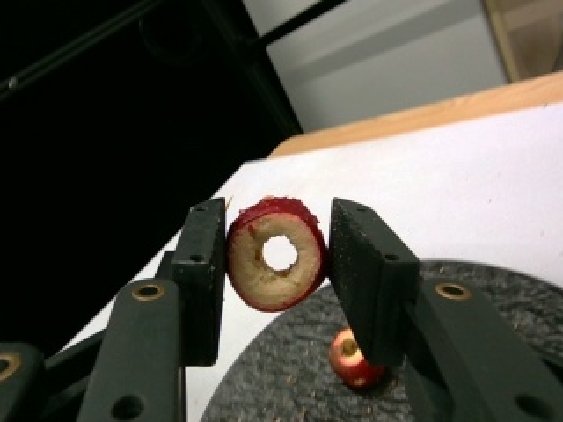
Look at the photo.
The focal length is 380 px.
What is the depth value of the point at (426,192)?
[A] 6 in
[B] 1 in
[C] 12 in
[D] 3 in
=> C
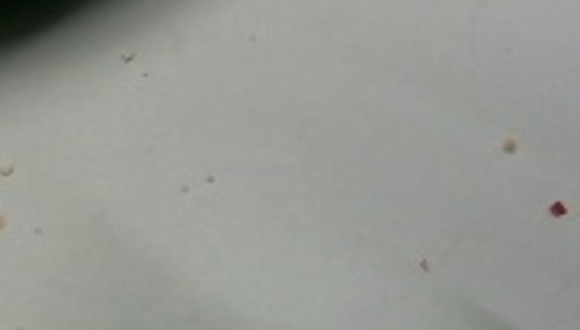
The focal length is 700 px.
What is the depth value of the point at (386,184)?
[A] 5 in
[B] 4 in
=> A
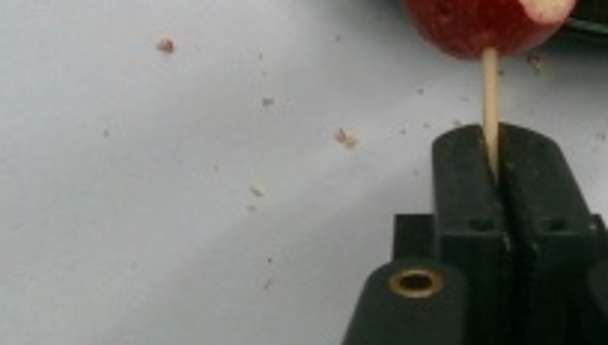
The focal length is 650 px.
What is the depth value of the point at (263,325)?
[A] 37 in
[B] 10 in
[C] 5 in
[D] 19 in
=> C
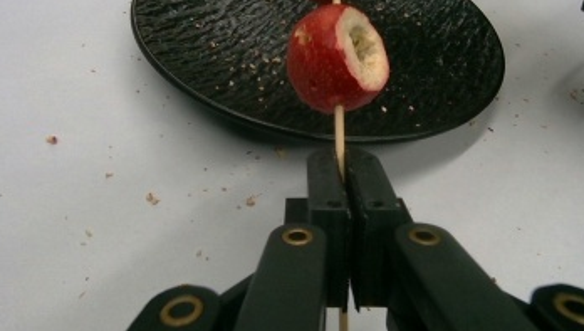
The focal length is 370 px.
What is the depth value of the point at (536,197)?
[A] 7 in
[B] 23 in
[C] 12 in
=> A
